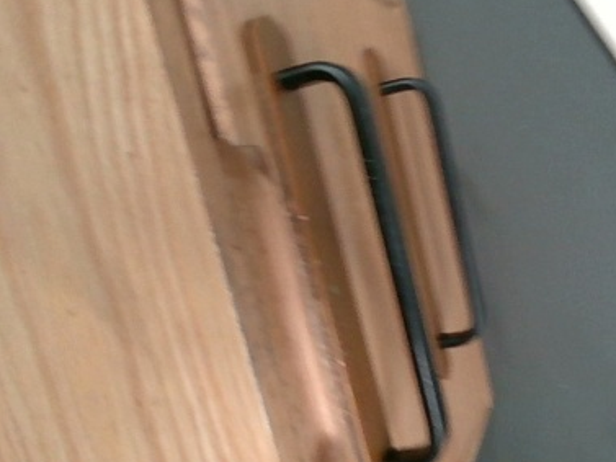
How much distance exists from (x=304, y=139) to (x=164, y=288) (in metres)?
0.081

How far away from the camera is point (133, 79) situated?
0.652ft

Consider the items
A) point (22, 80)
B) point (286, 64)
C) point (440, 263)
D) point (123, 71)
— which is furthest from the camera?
point (440, 263)

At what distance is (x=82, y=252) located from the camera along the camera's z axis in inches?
8.74

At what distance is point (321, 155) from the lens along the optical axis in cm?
25.9

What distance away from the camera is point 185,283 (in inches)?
8.01

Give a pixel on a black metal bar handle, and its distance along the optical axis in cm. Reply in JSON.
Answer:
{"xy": [399, 252], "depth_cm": 24.1}

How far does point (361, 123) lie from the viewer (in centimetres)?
23.2

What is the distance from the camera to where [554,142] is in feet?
1.522

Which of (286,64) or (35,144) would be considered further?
(286,64)

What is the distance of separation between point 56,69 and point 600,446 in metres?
0.484

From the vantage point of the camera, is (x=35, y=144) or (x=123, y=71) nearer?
(x=123, y=71)

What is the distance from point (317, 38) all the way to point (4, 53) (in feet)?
0.412

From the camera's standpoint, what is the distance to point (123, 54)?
19.9cm

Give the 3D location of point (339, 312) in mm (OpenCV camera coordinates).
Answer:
(12, 32, 243)

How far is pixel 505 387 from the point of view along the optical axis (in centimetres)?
51.5

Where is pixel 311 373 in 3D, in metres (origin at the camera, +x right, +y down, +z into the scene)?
(0.001, 0.050, 0.220)

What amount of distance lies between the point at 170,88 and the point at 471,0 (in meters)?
0.347
